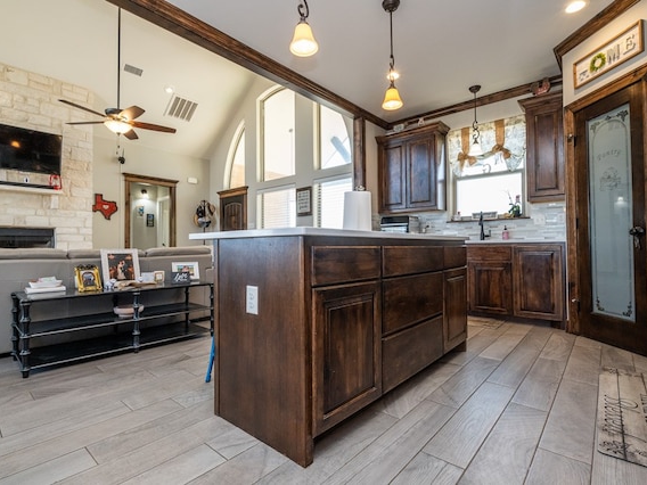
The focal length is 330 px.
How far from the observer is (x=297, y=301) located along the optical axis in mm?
1302

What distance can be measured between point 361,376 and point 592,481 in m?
0.94

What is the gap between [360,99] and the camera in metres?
4.42

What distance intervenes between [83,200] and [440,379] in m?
6.27

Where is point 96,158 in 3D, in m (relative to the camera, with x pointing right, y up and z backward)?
(-4.72, 1.74, -6.84)

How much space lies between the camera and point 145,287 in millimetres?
2879

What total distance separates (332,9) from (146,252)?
2.85 metres

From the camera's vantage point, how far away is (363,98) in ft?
14.4

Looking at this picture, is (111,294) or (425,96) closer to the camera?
(111,294)

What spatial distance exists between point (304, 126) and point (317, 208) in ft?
5.49

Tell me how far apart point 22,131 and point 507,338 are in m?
7.22

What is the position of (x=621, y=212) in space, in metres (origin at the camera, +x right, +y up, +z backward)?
(2.56, 0.26, -2.80)

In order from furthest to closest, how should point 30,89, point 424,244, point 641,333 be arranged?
point 30,89, point 641,333, point 424,244

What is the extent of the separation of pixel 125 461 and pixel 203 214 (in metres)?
7.41

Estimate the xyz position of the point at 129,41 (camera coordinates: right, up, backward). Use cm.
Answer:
(-323, 334, -547)

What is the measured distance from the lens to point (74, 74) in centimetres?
554

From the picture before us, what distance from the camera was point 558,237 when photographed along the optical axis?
12.3 ft

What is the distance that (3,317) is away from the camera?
8.46ft

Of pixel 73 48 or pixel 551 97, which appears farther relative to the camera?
pixel 73 48

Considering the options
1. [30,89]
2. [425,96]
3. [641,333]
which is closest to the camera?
[641,333]

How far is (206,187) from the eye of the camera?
8.68m

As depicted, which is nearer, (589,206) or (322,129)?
(589,206)

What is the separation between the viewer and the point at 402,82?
158 inches
